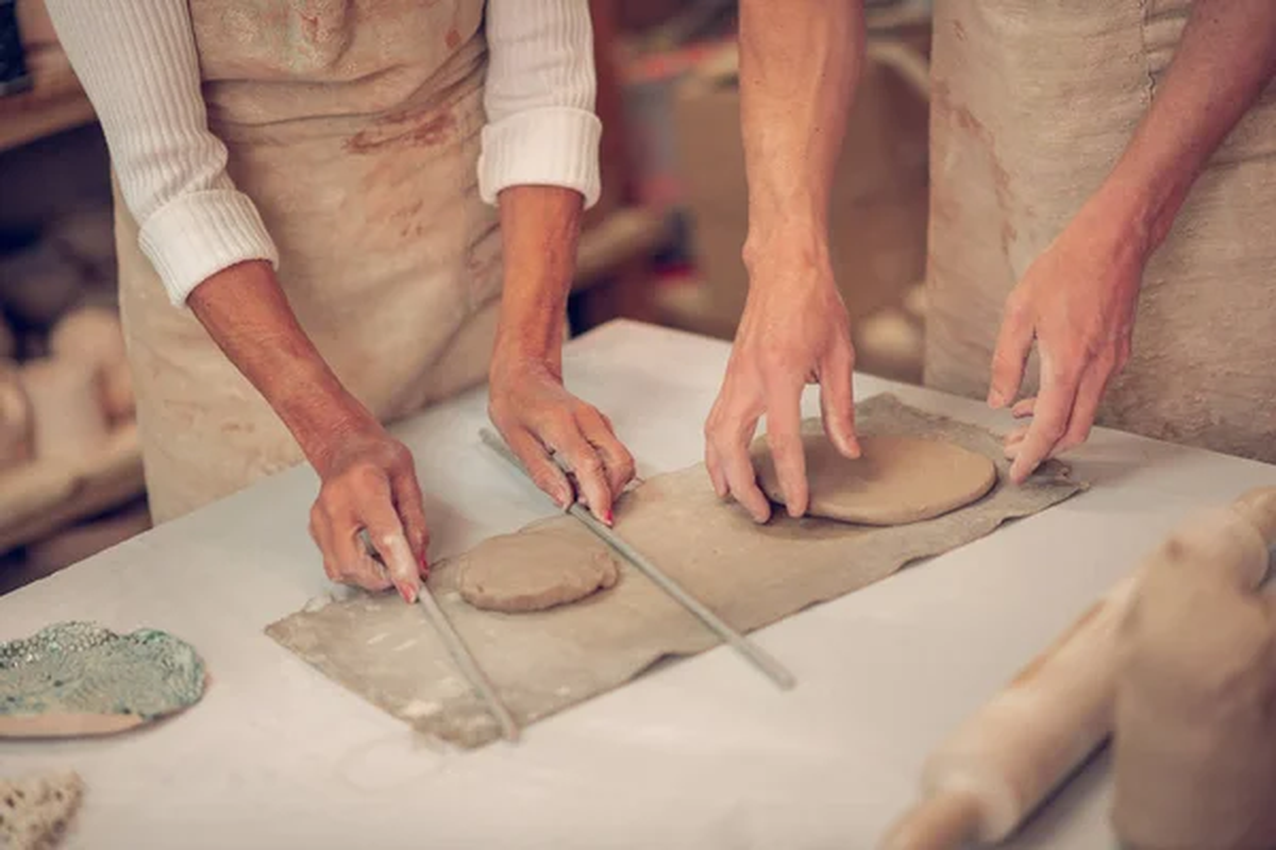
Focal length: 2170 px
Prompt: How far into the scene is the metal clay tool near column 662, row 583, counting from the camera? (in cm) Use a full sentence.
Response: Relative to the camera, the metal clay tool near column 662, row 583 sits at a depth of 141 centimetres.

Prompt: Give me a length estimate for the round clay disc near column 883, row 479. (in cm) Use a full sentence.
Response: Judging from the image, the round clay disc near column 883, row 479 is about 16 centimetres long.

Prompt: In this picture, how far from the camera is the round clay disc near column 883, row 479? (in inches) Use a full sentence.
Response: The round clay disc near column 883, row 479 is at a depth of 59 inches.

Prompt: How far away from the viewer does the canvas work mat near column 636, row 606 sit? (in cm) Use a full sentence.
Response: The z-distance from the camera to the canvas work mat near column 636, row 606 is 139 centimetres.

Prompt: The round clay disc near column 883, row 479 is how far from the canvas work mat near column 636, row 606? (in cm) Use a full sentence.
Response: The real-world distance between the canvas work mat near column 636, row 606 and the round clay disc near column 883, row 479 is approximately 21 centimetres.

